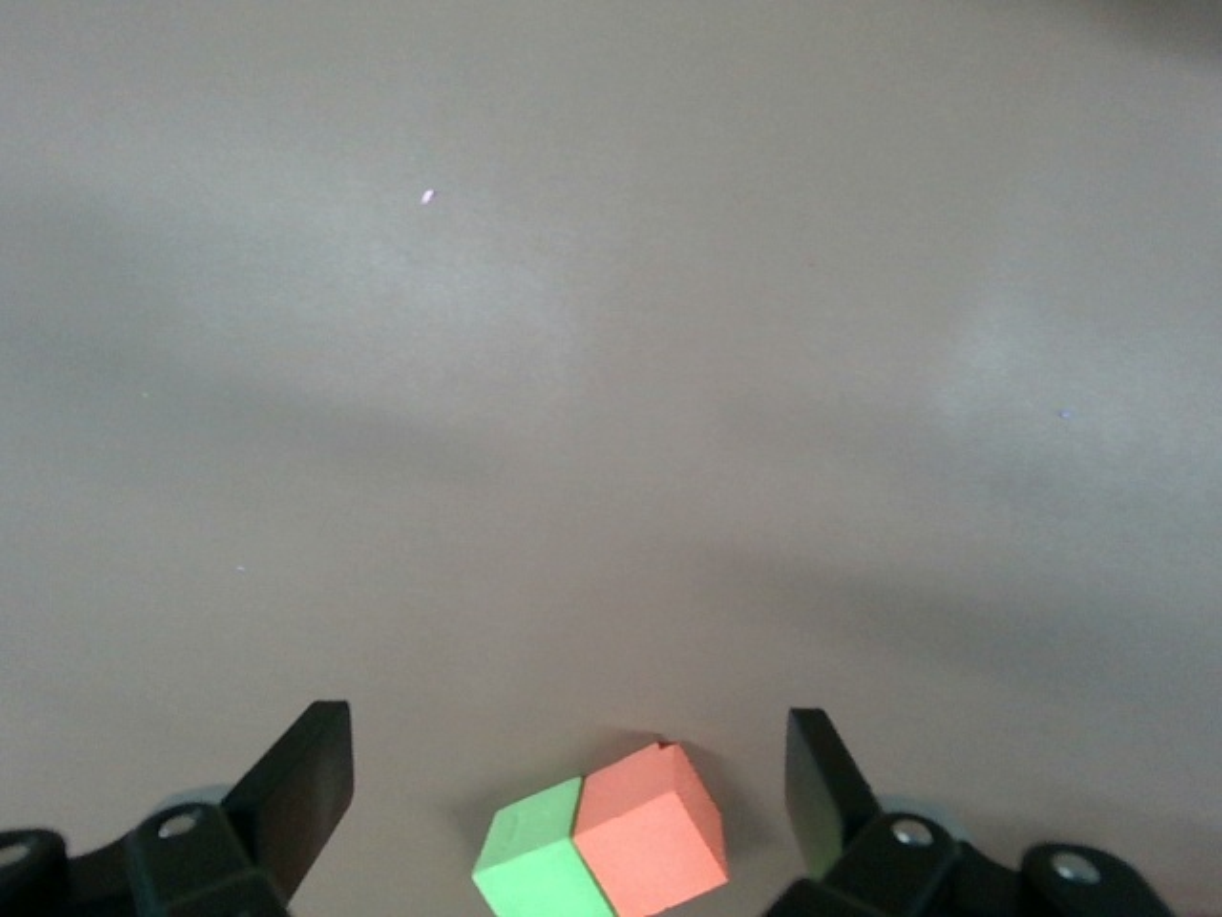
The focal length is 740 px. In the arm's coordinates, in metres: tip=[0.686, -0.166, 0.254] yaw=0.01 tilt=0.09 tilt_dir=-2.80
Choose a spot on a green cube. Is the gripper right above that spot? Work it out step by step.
Green cube: at (543, 862)
Spot straight below the gripper: (638, 522)
Gap right in the picture ≈ -0.051 m
Gap up in the picture ≈ -0.174 m
Picture right, in the arm's axes = (cos(yaw), sin(yaw)) = (cos(0.01), sin(0.01)) = (1.000, 0.010)
Picture up, in the arm's axes = (-sin(yaw), cos(yaw)) = (-0.010, 1.000)
Move = gap right · picture right + gap up · picture up = -0.051 · (1.000, 0.010) + (-0.174) · (-0.010, 1.000) = (-0.049, -0.175) m
New position = tip + move = (0.686, -0.166) + (-0.049, -0.175) = (0.637, -0.341) m
Length of the move = √((-0.049)² + (-0.175)²) = 0.182 m
Lined up (within 0.02 m)? 0.182 ≥ 0.02, so no
